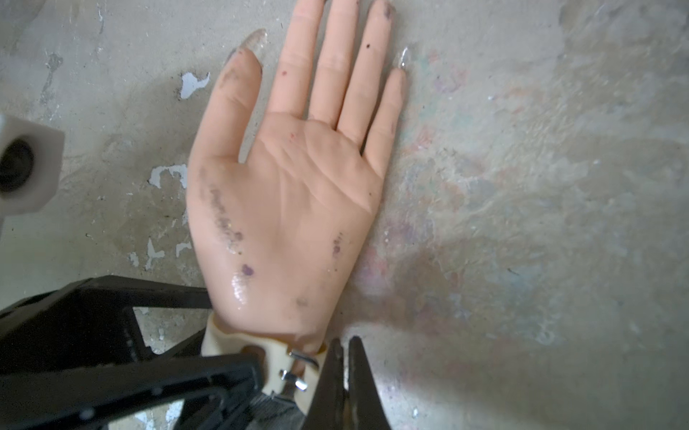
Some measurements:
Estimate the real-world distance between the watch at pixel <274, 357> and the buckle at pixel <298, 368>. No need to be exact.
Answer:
About 12 millimeters
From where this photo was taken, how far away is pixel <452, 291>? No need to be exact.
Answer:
About 118 millimeters
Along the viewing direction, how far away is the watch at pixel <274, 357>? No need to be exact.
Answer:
About 98 millimeters
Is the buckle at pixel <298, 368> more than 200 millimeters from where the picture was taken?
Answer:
No
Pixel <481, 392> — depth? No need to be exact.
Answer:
About 109 millimeters
